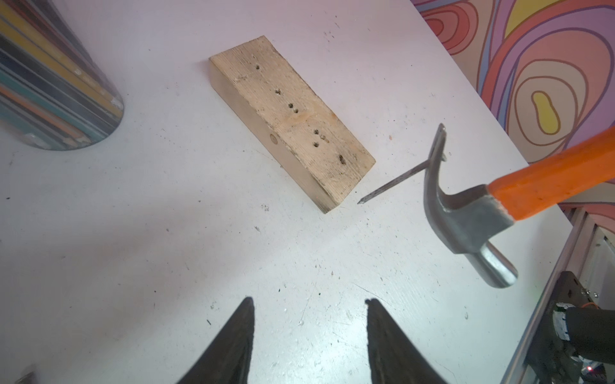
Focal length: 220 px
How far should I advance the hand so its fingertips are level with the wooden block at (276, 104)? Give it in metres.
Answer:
approx. 0.190 m
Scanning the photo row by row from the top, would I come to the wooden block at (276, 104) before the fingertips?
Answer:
yes
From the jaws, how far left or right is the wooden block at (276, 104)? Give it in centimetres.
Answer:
left 3.5 cm
